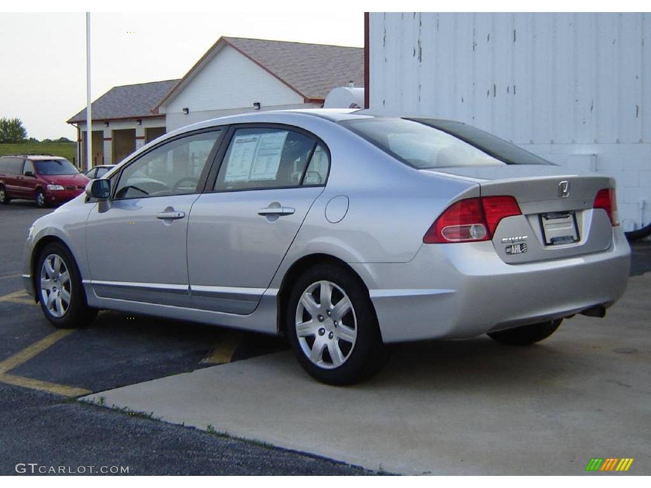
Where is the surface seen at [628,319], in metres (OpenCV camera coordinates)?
(2.36, 0.59, 7.36)

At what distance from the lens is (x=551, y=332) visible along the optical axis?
6.24 meters

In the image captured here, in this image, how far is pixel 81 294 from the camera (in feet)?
23.3

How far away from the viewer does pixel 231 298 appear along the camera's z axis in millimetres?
5879

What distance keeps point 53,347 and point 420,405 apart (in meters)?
2.91

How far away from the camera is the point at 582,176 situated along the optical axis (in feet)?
17.4

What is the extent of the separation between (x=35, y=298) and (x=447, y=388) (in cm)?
375

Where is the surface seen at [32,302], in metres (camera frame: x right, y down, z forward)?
(-2.68, 0.53, 8.67)

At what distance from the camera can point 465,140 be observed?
582cm

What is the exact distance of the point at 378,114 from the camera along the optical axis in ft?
19.9

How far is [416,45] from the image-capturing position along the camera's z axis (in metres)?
15.5

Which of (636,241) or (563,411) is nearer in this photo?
(563,411)

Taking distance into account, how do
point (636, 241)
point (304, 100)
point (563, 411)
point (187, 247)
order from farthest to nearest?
point (304, 100)
point (636, 241)
point (187, 247)
point (563, 411)

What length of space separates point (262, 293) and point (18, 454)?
6.12 feet

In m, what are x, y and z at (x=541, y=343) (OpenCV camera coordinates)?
(1.47, 0.68, 6.46)

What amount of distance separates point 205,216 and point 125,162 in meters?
1.19

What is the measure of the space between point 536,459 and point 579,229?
1718mm

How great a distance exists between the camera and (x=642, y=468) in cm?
390

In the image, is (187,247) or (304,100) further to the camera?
(304,100)

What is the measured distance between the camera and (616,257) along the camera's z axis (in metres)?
5.45

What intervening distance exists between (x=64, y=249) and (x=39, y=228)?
1.22ft

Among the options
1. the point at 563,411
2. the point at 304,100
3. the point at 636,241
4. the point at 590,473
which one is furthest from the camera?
the point at 304,100
